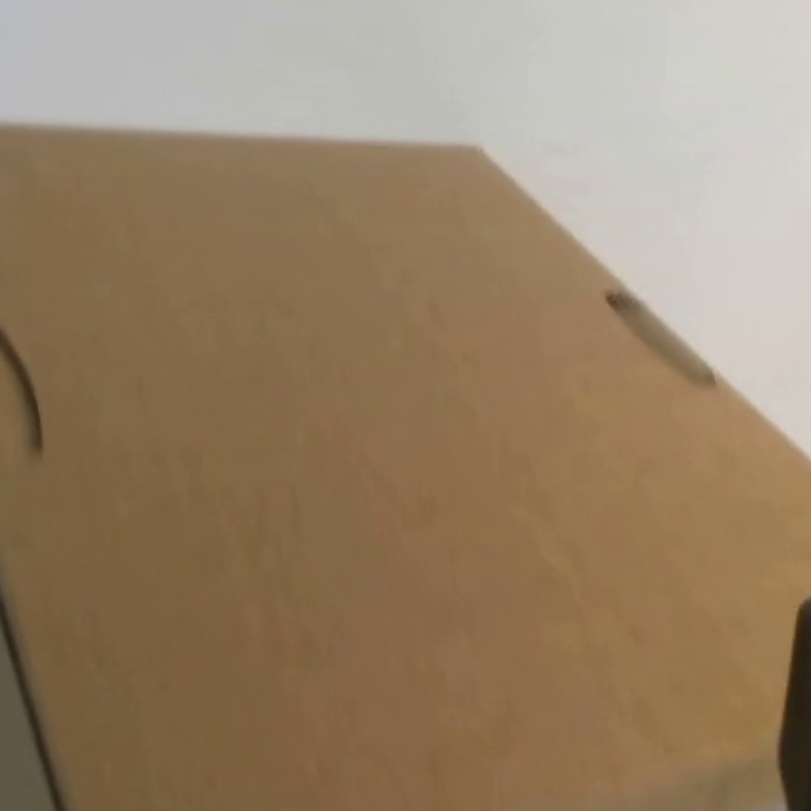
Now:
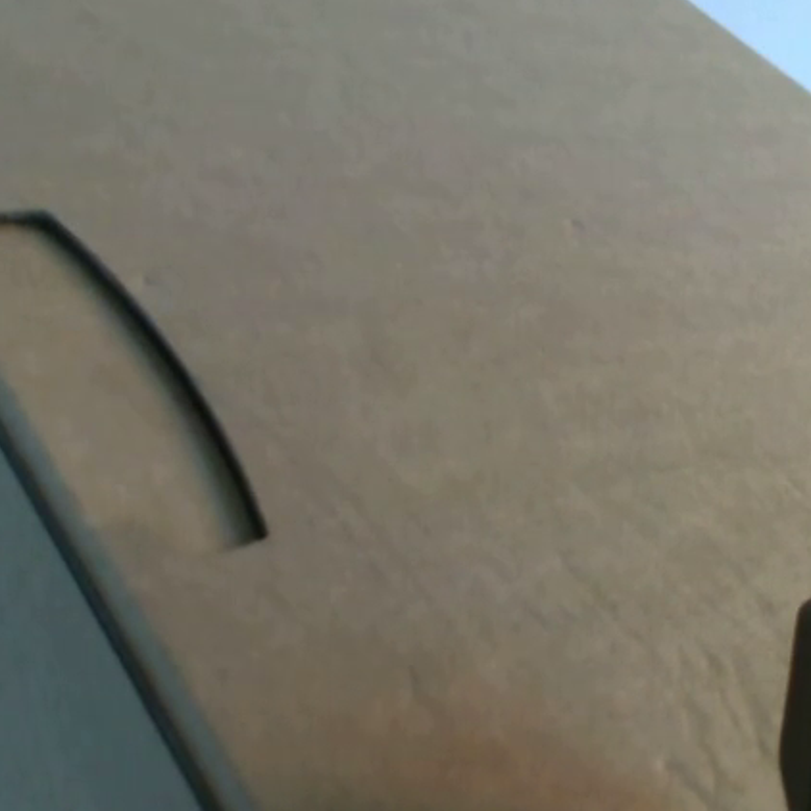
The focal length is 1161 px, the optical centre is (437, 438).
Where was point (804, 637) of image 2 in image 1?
on the gripper
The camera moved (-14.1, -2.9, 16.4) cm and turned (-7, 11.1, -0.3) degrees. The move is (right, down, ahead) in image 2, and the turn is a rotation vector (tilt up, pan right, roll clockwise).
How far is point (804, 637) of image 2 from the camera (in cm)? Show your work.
Match in image 1: it moves with the camera, so can't triangulate
Depth ~ 11.4 cm
